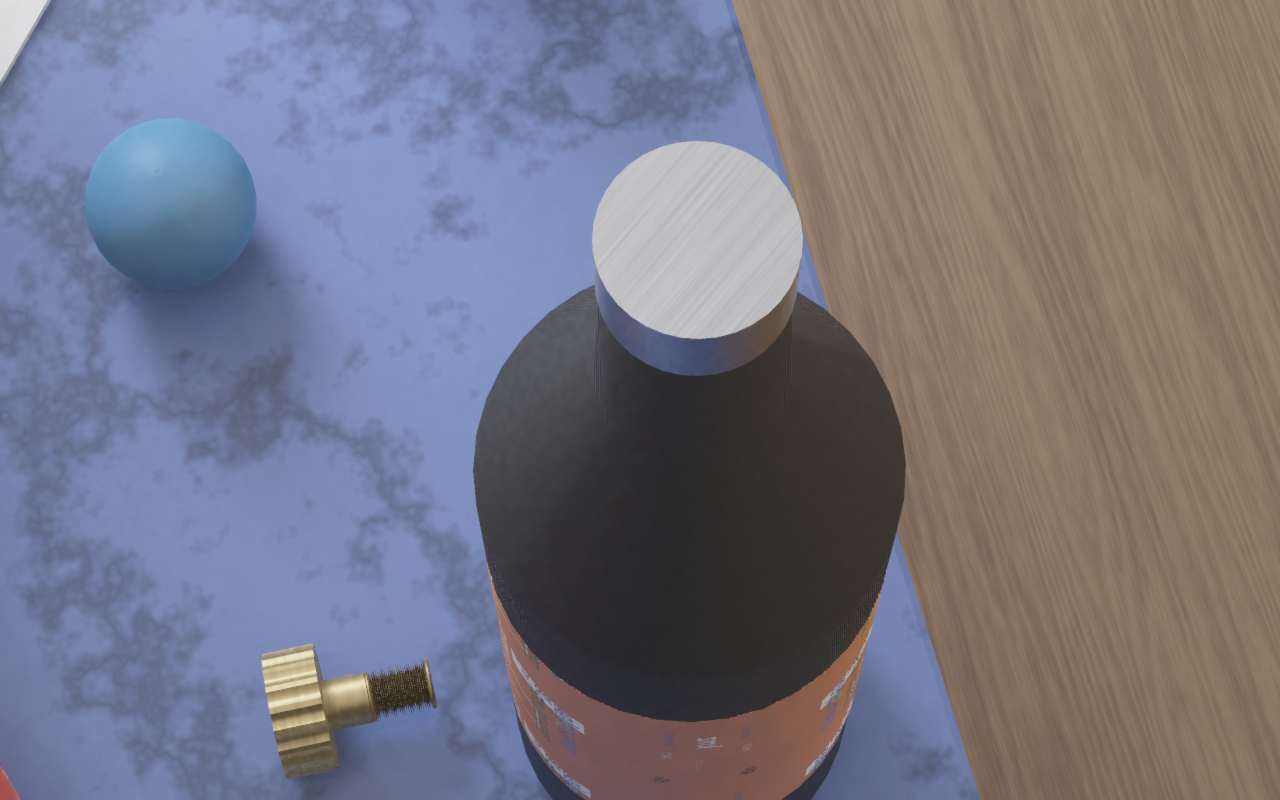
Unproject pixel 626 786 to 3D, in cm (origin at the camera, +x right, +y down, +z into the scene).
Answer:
(-0.3, 7.9, 67.2)

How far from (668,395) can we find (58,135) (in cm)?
34.4

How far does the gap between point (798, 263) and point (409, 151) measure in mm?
340

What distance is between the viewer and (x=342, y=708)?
2.418 ft

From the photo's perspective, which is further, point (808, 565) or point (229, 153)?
point (229, 153)

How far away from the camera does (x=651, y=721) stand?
60.5cm

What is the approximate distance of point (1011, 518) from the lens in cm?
155.5

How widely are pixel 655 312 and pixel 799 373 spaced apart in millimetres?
73

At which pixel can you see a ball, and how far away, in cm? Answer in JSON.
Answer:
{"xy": [170, 203], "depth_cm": 75.3}

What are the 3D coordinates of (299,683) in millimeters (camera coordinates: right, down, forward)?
(-75, 63, 730)

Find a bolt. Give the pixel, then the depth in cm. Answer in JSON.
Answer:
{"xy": [331, 705], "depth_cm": 73.7}

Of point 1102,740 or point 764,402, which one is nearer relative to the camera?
point 764,402

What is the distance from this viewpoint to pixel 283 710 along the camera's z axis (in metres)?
0.728

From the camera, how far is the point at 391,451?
2.544ft

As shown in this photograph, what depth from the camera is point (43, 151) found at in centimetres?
79.9

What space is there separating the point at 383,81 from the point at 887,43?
850 mm

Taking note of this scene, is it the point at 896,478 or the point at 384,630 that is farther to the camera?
the point at 384,630

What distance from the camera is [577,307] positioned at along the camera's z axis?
0.571 m

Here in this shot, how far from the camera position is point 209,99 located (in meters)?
0.802
